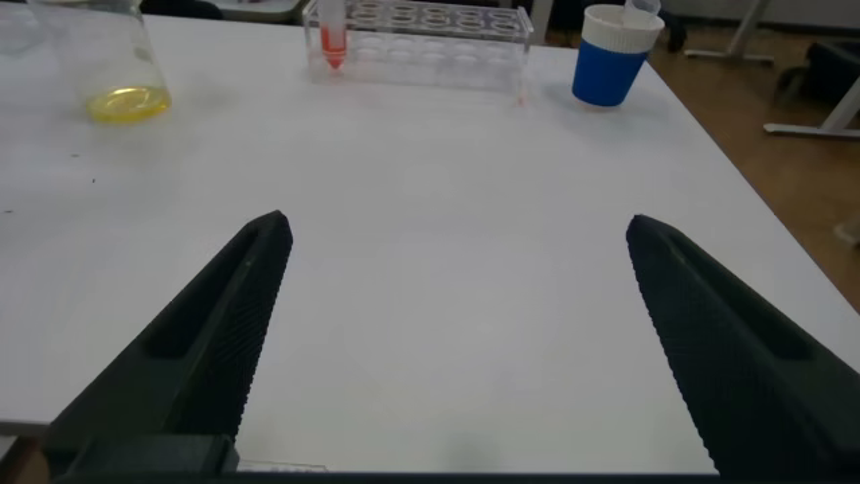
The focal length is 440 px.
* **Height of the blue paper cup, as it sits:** 9.1 centimetres
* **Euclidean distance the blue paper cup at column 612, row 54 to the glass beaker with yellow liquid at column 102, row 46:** 46.5 centimetres
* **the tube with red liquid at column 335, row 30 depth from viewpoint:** 46.1 centimetres
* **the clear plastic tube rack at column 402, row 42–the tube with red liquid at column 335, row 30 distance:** 7.7 centimetres
